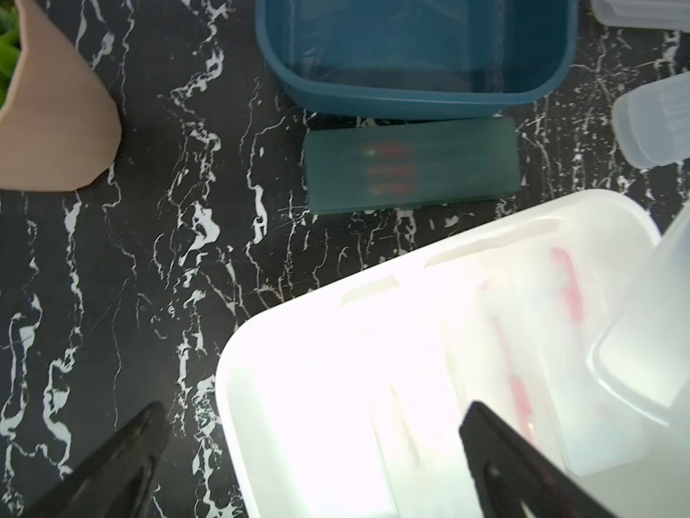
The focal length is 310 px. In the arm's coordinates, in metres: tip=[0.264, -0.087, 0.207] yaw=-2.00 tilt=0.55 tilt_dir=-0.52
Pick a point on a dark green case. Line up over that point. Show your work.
Dark green case: at (410, 166)
Where the gripper would land: (306, 321)
Gap right in the image ≈ 0.093 m
Gap up in the image ≈ 0.131 m
Image right, in the arm's axes = (cos(yaw), sin(yaw)) = (cos(-2.00), sin(-2.00)) = (-0.416, -0.909)
Image up, in the arm's axes = (-sin(yaw), cos(yaw)) = (0.909, -0.416)
Move = gap right × image right + gap up × image up = 0.093 × (-0.416, -0.909) + 0.131 × (0.909, -0.416) = (0.080, -0.139) m
Target = tip + move = (0.264, -0.087) + (0.080, -0.139) = (0.344, -0.226) m
Length of the move = √(0.080² + (-0.139)²) = 0.160 m
Lined up before the move (within 0.02 m)? 0.160 ≥ 0.02, so no
